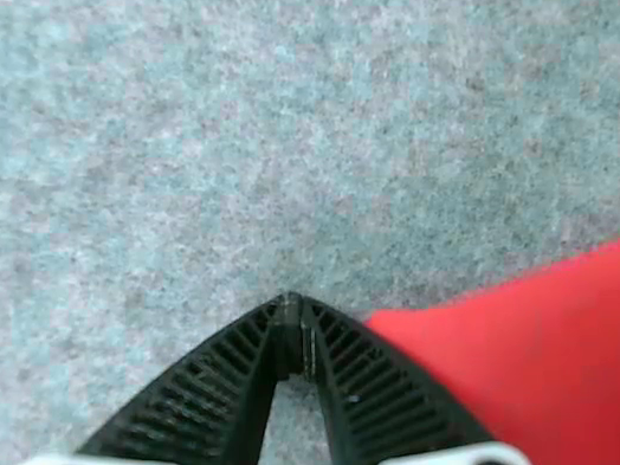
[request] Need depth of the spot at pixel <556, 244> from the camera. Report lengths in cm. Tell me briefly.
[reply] In camera coordinates, the spot at pixel <556, 244> has a depth of 13 cm.
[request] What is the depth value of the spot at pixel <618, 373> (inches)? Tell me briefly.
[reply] Relative to the camera, the spot at pixel <618, 373> sits at a depth of 4 in.
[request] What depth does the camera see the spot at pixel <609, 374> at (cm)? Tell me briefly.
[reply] The spot at pixel <609, 374> is at a depth of 11 cm.
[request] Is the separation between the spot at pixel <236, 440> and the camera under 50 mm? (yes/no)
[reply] No.
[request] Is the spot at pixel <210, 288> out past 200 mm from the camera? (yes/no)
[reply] No.
